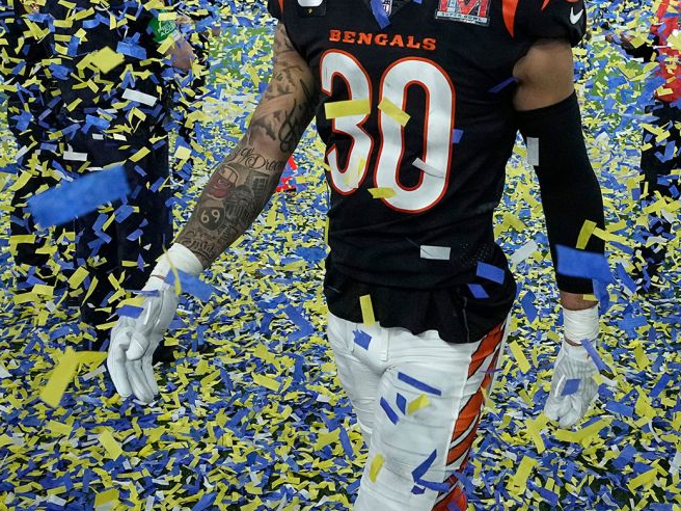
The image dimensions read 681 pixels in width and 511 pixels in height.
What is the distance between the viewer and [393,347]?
6.80 feet

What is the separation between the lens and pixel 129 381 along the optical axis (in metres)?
2.16

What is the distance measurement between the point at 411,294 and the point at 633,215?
5.09 m

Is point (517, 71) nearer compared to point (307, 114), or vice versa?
point (517, 71)

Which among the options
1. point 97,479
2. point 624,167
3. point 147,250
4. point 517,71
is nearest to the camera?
point 517,71

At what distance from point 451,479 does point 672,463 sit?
1972 millimetres

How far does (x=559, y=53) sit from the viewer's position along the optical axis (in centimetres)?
183

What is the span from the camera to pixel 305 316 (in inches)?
213

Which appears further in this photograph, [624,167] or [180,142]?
[624,167]

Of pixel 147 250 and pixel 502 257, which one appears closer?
pixel 502 257

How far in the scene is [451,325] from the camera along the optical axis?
6.56 feet

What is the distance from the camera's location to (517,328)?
4906 mm

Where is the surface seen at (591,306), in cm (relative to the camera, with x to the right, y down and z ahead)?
(80, 17, 213)

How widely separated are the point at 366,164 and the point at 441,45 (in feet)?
1.34

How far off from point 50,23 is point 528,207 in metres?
4.30

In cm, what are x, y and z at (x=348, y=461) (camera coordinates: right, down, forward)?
(9, 104, 386)

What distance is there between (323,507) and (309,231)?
3729 millimetres

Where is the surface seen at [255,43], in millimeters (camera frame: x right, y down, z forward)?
(-1587, -4365, 14728)

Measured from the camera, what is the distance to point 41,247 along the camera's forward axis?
5594mm

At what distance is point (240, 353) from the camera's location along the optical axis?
499 cm

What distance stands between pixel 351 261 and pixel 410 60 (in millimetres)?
612

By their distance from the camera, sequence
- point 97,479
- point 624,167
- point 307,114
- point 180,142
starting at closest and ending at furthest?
point 307,114, point 97,479, point 180,142, point 624,167

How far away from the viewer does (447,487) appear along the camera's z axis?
6.83ft
